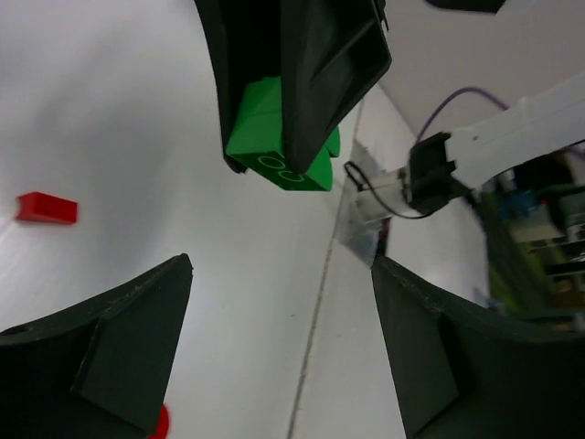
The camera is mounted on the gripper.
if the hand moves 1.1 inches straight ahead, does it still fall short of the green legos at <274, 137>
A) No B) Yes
B) Yes
